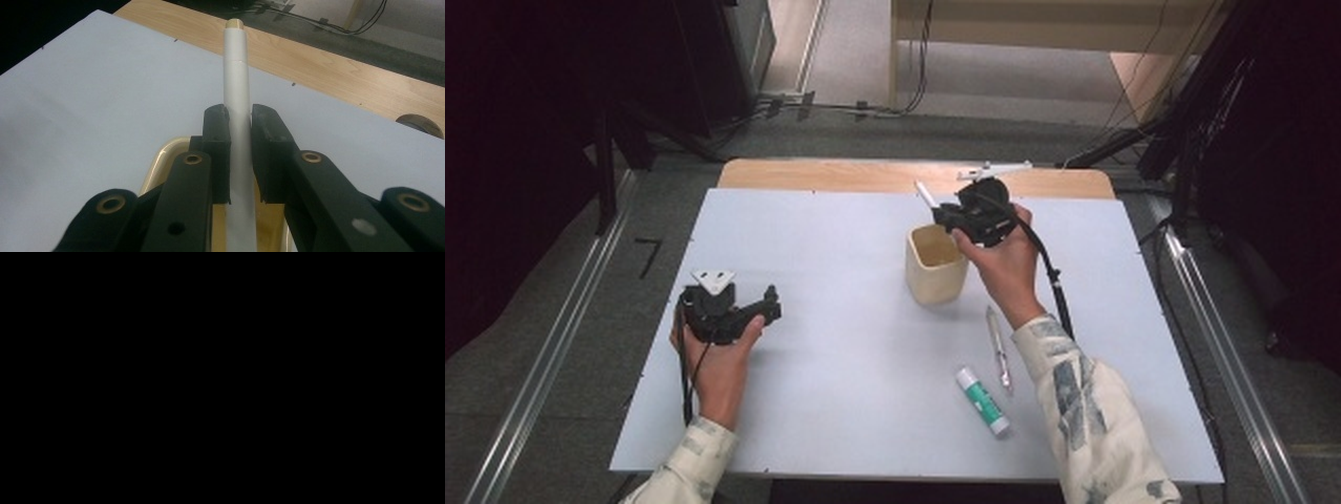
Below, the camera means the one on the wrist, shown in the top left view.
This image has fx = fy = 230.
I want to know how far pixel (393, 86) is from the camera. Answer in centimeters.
It's roughly 30.4cm from the lens.
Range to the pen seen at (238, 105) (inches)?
About 3.9in from the camera.
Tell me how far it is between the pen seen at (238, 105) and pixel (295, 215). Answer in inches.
That's roughly 1.9in.
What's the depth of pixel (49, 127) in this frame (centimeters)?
About 29.6cm from the camera.
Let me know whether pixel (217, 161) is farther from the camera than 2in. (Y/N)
Y
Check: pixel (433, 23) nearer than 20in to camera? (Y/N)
N
